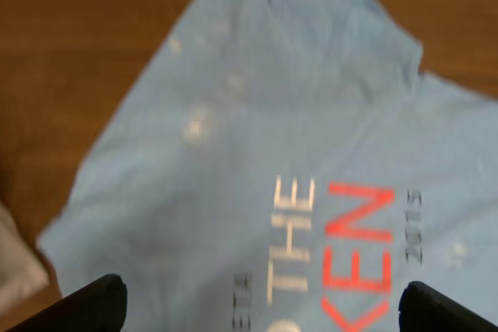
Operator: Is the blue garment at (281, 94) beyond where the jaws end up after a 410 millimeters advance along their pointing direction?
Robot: no
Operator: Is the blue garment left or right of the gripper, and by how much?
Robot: Looks like 14 millimeters right.
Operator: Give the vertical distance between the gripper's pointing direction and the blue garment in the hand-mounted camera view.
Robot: Nudge it 10 millimeters up.
